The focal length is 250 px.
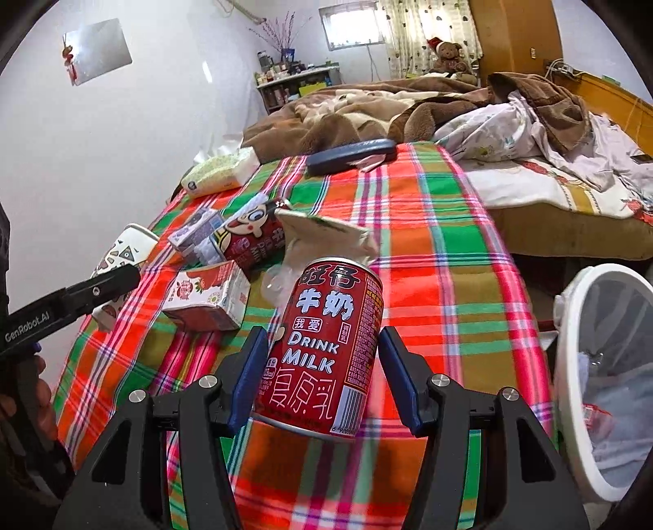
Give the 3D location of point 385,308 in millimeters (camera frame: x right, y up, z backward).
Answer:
(50, -29, -185)

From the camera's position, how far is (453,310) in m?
0.167

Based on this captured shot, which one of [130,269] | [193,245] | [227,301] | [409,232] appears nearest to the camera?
[130,269]

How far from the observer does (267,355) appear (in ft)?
0.354

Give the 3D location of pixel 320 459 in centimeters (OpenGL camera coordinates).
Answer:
(0.0, -11.4, -12.0)

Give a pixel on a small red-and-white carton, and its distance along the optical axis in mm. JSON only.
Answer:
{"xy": [208, 298], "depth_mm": 193}

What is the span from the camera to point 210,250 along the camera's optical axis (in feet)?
0.853

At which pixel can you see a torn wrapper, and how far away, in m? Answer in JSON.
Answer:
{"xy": [327, 228], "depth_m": 0.201}

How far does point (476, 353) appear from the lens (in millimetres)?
140

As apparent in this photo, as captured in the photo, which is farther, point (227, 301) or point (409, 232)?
point (409, 232)

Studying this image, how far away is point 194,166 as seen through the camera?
0.438 m

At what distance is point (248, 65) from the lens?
165.9 centimetres

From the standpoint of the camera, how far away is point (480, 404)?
0.062 metres

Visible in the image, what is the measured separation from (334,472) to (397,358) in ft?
0.296

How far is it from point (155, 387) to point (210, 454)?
0.625 ft

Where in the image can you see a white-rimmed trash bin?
[604,367]

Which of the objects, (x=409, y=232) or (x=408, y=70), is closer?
(x=409, y=232)

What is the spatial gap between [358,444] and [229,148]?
0.491 meters

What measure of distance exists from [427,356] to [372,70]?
267.0cm

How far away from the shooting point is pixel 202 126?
53.01 inches

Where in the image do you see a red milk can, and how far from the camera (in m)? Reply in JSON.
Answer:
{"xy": [331, 347], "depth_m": 0.097}
